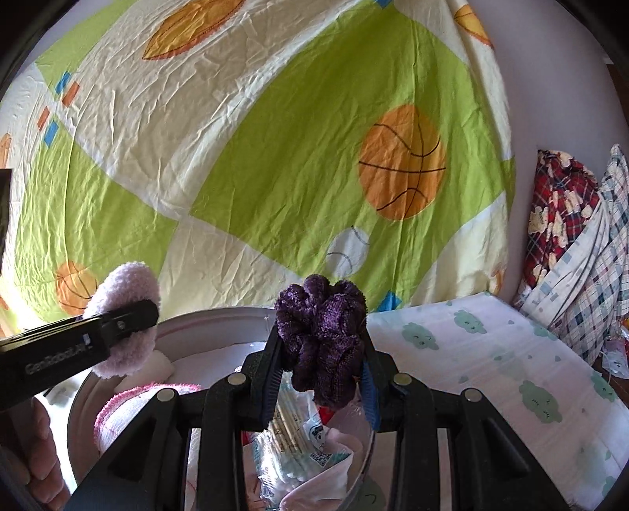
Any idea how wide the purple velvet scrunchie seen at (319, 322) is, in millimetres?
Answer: Best guess: 35 millimetres.
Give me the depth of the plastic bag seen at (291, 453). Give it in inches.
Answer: It's about 4.5 inches away.
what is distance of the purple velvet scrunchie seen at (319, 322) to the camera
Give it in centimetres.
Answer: Close to 10.4 centimetres.
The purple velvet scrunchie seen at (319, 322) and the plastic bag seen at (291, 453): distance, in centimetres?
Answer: Around 8.9 centimetres, point to point.
